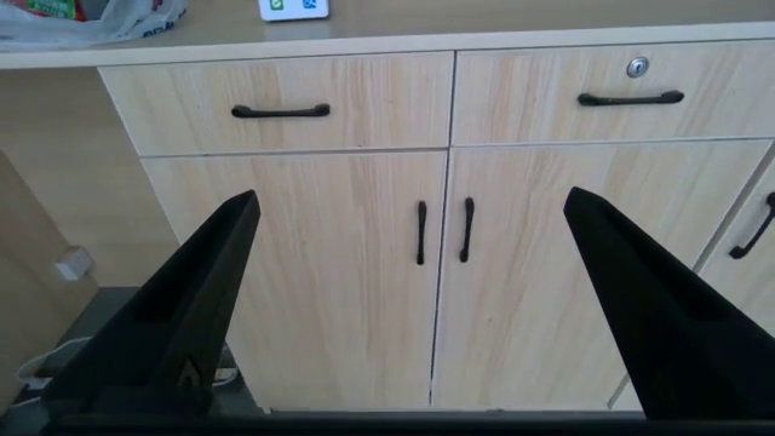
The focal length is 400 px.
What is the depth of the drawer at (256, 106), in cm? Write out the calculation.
Physical size ≈ 42.0 cm
Endpoints: (120, 112), (450, 99)
Size in pixels = √((450 − 120)² + (112 − 99)²) = 330 px
Distance from the camera = focal length × physical size ÷ size in pixels = 400 × 42.0 ÷ 330 = 50.9 cm
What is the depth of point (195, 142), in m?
0.529
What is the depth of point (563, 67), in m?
0.463
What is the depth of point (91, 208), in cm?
117.5
